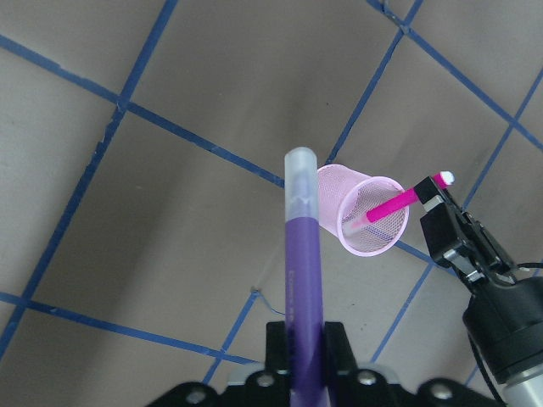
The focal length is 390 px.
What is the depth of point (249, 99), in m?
0.44
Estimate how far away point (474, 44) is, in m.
0.53
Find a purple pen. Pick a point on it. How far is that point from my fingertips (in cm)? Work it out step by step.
Where the fingertips would meet: at (304, 345), depth ≈ 16.0 cm
Purple pen: at (302, 245), depth ≈ 16.6 cm
Ahead = object depth - fingertip depth = 16.6 - 16.0 = 0.6 cm
Right of the fingertips ≈ 0.0 cm
Down from the fingertips ≈ -4.0 cm
Distance = sqrt(ahead^2 + right^2 + down^2) = sqrt(0.6^2 + 0.0^2 + (-4.0)^2) = 4.0 cm
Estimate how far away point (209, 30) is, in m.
0.40
